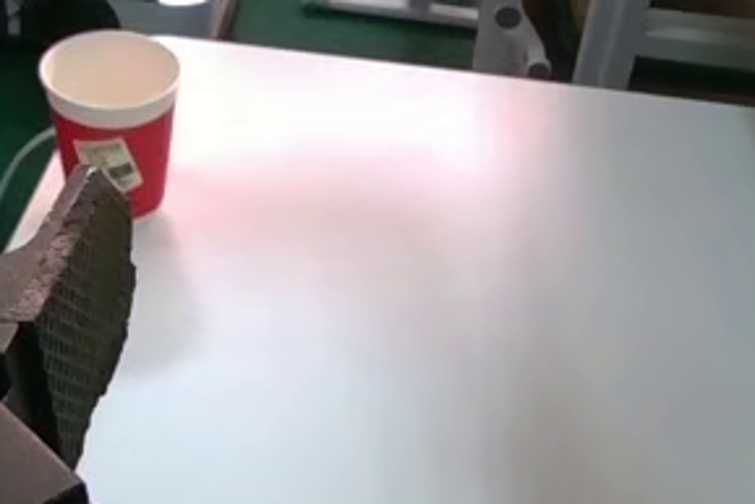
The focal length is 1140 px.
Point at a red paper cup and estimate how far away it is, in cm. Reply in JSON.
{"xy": [105, 105], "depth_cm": 72.4}
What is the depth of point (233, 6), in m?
2.78
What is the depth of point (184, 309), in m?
0.72
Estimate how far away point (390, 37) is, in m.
2.71
